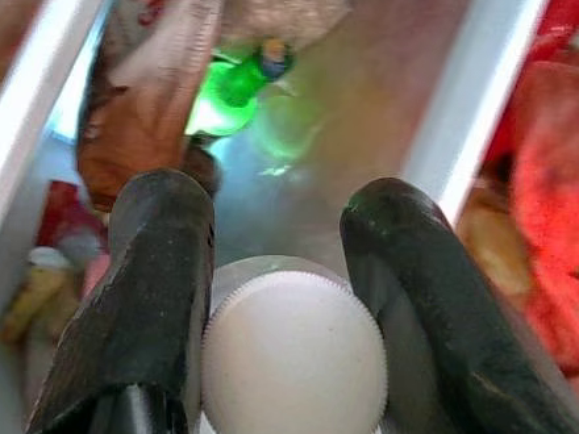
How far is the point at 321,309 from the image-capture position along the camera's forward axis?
0.250 ft

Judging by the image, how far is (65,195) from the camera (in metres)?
0.516

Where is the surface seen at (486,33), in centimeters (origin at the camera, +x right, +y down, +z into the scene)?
(8.3, -7.7, 22.8)

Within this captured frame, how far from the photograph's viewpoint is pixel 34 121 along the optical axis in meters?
0.166

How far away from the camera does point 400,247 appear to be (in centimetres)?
7.8

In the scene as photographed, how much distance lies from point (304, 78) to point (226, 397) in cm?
36.4

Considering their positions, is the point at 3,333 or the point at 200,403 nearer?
the point at 200,403

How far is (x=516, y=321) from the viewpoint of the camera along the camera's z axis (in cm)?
6.6

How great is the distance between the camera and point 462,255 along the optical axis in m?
0.075

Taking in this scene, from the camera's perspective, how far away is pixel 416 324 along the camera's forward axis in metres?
0.068

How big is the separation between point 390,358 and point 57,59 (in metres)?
0.139

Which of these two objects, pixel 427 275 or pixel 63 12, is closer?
pixel 427 275

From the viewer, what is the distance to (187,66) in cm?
37.2

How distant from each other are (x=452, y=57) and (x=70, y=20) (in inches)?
6.30

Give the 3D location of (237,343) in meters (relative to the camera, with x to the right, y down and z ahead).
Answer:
(-0.007, 0.017, 0.073)

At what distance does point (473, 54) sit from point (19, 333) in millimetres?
436

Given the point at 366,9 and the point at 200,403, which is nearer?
the point at 200,403
